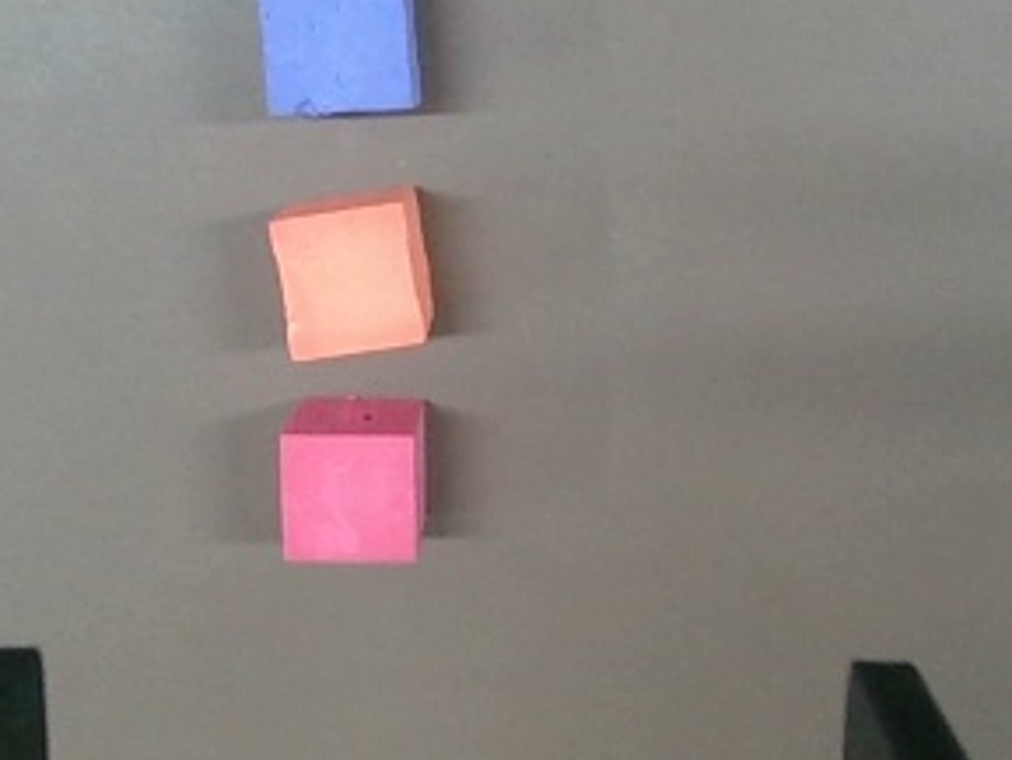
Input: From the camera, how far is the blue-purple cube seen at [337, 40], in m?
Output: Depth: 0.576 meters.
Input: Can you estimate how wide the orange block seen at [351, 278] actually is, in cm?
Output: About 6.5 centimeters across.
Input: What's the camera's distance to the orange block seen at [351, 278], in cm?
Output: It's roughly 59.3 centimeters from the lens.
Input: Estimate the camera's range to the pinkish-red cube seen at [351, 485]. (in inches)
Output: Close to 23.7 inches.
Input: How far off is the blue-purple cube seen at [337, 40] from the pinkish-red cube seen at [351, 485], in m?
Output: That's roughly 0.196 meters.
